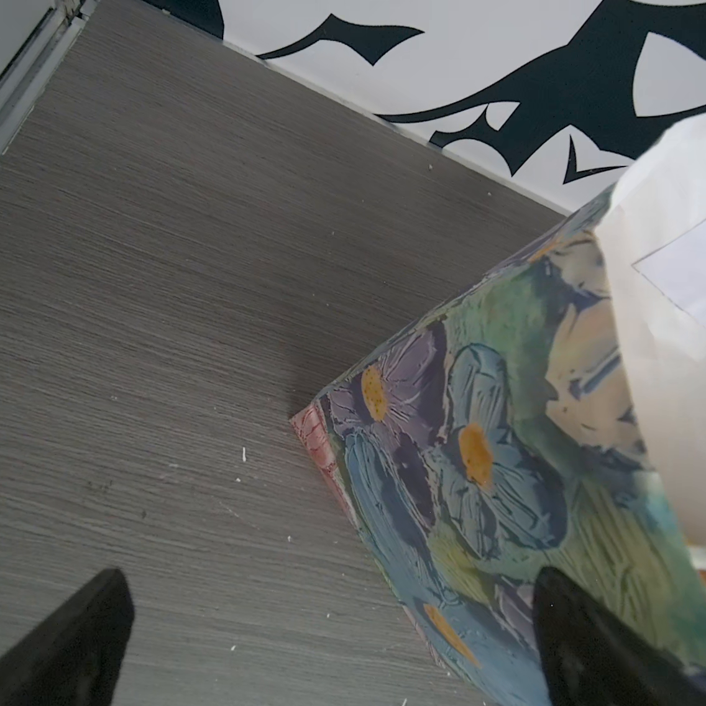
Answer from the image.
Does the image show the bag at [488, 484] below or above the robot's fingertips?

The bag at [488, 484] appears above the robot's fingertips in the image.

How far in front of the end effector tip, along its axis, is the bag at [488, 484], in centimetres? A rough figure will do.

Approximately 4 centimeters.

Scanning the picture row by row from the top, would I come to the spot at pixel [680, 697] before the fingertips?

No.

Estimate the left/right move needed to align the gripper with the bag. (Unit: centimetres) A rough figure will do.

5 centimeters right or so.

